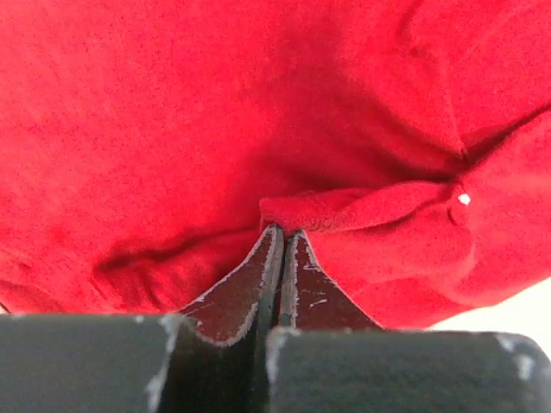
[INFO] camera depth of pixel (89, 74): 7.0 in.
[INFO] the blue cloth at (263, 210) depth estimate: Not in frame.
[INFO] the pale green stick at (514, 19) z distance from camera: Can't see any pale green stick.
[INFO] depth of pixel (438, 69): 7.6 in.
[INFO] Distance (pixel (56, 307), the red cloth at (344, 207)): 5.7 in.
